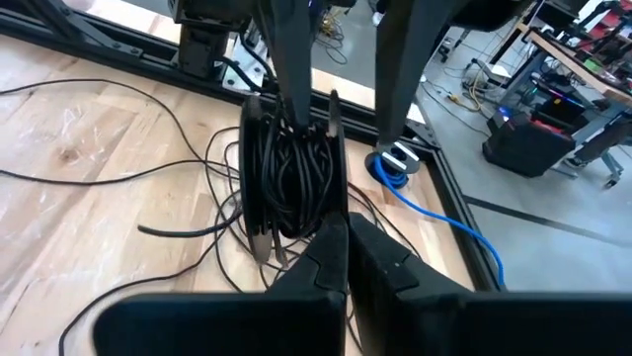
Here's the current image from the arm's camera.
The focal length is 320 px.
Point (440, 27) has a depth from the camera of 12.1 cm.
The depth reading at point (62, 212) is 25.1 cm.
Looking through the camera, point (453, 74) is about 359.5 cm away.
